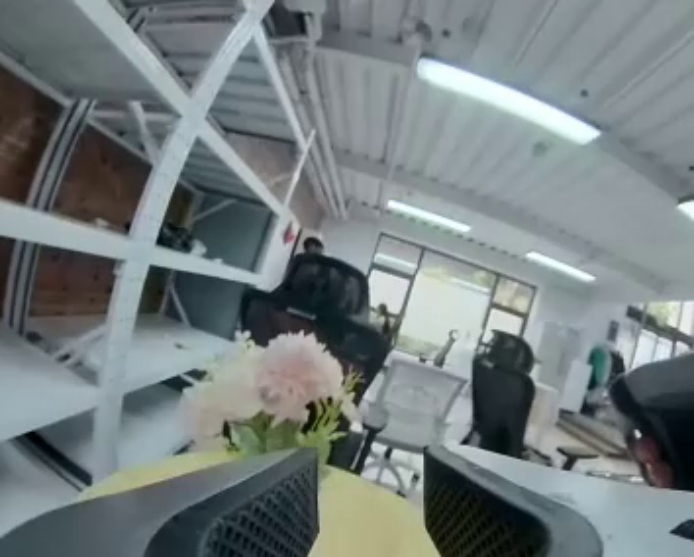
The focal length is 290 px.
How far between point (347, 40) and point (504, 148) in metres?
1.658

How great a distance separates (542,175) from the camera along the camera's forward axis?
2.575 m

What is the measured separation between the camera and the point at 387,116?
269.7 cm

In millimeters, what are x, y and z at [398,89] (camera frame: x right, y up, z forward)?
(412, 1589, 2259)

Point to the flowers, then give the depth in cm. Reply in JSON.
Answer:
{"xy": [271, 381], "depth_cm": 21.3}

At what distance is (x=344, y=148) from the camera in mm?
3559

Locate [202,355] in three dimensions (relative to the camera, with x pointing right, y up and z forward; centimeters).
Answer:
(-65.3, -34.0, 124.5)

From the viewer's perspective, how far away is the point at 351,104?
8.775 ft

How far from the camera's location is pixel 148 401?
136.6 centimetres

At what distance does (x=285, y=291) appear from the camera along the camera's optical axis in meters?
0.916

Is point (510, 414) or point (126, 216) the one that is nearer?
point (510, 414)

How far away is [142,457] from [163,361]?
39.6cm

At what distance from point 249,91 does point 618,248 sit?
446.4 centimetres

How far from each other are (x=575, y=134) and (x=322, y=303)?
185.9 cm

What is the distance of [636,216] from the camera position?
2.342 m

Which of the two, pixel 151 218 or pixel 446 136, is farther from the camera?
pixel 446 136

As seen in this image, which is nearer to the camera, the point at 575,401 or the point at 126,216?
the point at 126,216

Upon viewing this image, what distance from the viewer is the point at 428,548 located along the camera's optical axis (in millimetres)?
343
